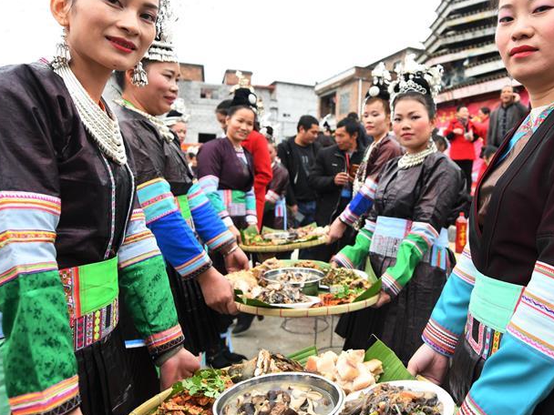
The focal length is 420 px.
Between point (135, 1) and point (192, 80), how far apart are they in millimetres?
34335

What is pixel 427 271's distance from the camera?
10.5 ft

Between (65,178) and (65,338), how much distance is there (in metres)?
0.47

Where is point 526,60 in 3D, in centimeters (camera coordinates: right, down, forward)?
(77, -45, 119)

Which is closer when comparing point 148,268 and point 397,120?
point 148,268

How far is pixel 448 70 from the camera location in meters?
33.4

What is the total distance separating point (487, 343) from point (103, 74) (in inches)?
63.9

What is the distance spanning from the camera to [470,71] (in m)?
30.6

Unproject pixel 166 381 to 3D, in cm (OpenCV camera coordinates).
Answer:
(-47, 74, 195)

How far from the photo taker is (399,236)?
10.8 ft

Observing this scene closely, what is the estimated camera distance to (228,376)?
2.00m

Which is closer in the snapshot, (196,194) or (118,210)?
(118,210)

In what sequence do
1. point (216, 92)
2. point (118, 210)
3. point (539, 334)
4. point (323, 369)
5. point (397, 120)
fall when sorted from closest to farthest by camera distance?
point (539, 334)
point (118, 210)
point (323, 369)
point (397, 120)
point (216, 92)

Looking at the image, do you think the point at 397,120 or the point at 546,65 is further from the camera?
the point at 397,120

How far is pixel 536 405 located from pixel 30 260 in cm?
137

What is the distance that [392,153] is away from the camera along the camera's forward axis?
4453mm

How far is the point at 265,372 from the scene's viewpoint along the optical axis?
2006mm

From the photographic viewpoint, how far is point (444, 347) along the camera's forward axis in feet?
5.63

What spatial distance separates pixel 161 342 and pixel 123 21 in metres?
1.29

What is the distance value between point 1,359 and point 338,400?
1.14 metres

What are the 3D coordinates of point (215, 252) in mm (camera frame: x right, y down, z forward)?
(-556, 410, 4071)

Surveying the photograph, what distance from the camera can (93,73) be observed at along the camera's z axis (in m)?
1.58

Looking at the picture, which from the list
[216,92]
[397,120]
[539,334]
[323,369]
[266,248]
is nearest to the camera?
[539,334]
